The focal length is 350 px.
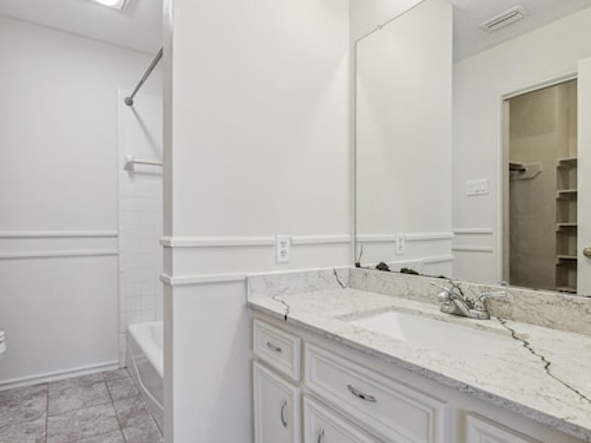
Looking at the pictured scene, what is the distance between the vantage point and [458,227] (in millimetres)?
1442

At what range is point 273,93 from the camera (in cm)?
155

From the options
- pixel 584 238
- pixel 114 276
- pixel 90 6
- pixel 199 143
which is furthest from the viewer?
pixel 114 276

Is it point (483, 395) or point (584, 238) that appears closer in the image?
point (483, 395)

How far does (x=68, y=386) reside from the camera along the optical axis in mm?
2338

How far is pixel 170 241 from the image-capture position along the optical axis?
4.24 feet

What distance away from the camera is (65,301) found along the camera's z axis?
2.48m

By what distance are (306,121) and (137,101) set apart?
5.90 ft

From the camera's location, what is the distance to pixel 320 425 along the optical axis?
1.12 m

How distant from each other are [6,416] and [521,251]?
9.19ft

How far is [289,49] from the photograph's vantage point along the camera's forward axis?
161 centimetres

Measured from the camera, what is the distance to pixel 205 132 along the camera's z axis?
1.37 meters

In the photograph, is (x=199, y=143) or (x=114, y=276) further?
(x=114, y=276)

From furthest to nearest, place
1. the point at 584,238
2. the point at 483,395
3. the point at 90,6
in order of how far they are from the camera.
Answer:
the point at 90,6 → the point at 584,238 → the point at 483,395

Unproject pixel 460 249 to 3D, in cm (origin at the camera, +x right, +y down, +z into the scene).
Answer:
(64, 11, 143)

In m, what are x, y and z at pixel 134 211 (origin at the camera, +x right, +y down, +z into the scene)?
(-1.32, -0.09, 2.75)

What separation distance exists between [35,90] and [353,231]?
8.01ft

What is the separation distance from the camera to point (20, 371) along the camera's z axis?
230 centimetres

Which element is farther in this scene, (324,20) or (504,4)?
(324,20)

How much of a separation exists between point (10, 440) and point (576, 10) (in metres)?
3.04

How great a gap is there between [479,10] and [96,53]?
261 centimetres

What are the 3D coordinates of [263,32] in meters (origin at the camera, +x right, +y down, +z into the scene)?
(-0.15, -0.83, 1.52)

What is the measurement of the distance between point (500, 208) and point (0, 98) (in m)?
3.03
